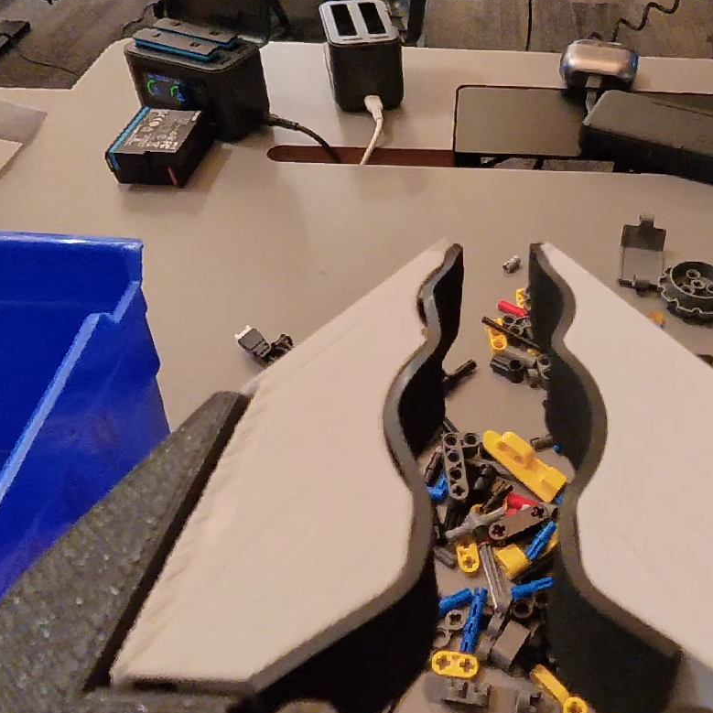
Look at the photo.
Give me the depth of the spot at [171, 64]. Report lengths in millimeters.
475 mm

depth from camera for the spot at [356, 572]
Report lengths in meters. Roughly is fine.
0.08 m

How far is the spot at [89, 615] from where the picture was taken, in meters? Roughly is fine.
0.08 m

